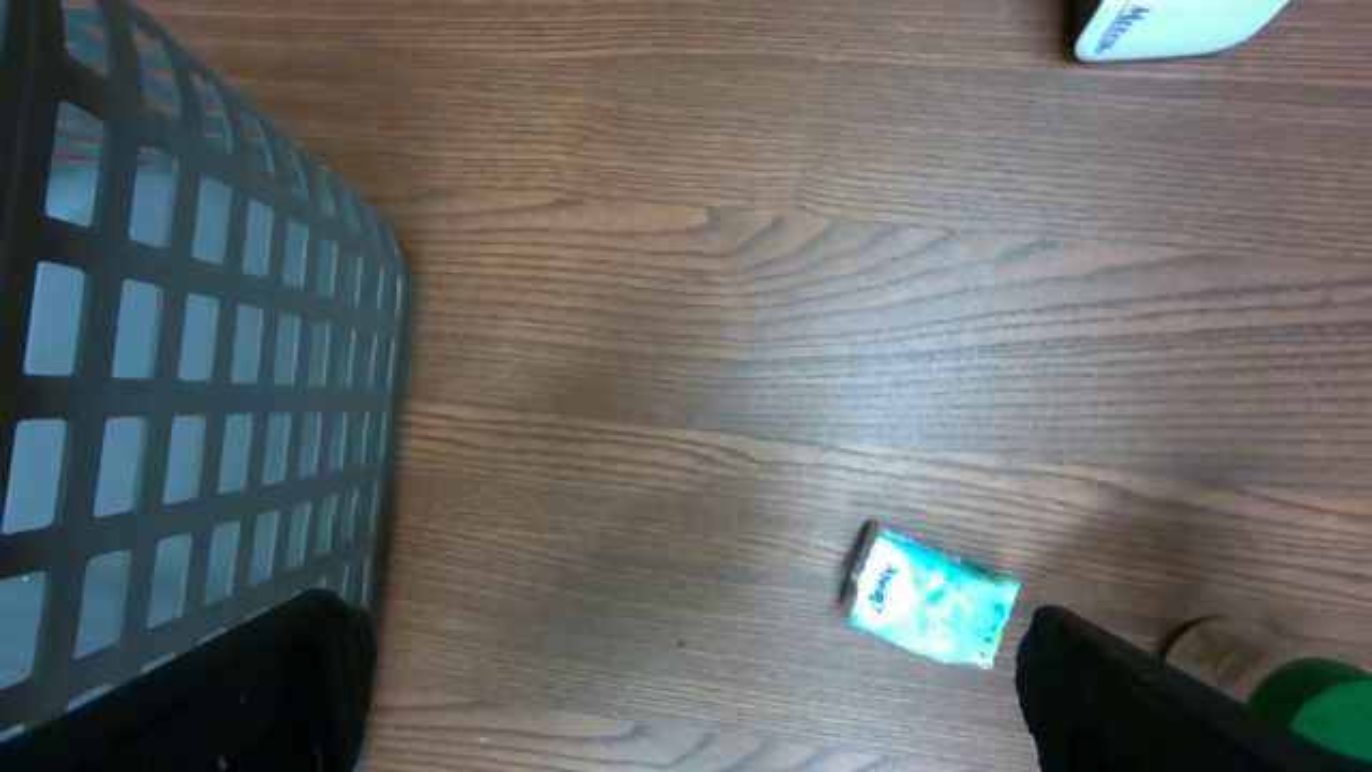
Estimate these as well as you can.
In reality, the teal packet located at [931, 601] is 0.05 m wide.
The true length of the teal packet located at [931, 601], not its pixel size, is 0.08 m.
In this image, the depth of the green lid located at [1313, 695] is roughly 0.28 m.
